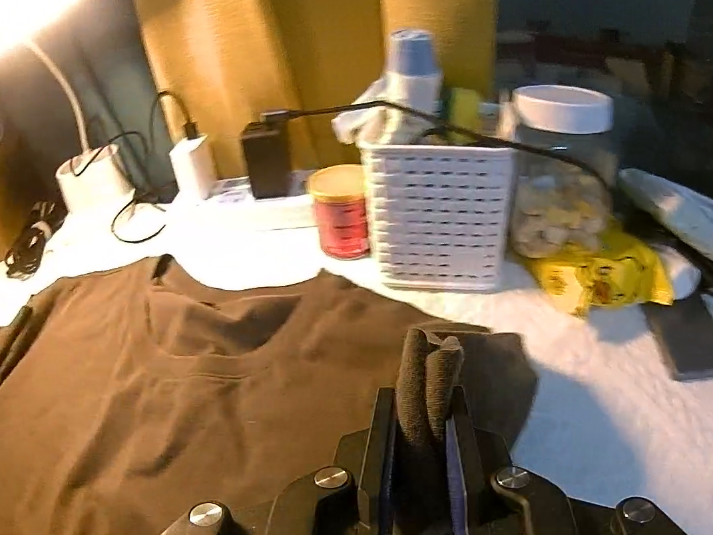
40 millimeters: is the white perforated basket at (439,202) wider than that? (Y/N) Y
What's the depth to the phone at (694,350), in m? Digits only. 0.243
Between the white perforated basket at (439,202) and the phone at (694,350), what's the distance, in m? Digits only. 0.209
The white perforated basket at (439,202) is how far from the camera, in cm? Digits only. 25.5
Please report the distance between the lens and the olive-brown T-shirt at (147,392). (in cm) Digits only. 22.1
